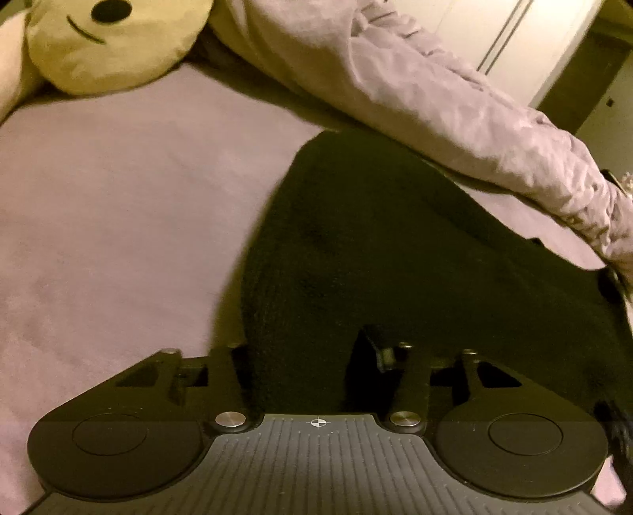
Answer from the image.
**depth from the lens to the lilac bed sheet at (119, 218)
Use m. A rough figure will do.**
About 0.16 metres

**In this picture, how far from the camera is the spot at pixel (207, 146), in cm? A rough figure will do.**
About 23 centimetres

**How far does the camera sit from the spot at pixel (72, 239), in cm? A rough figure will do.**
About 14 centimetres

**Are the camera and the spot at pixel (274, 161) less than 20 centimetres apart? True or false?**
False

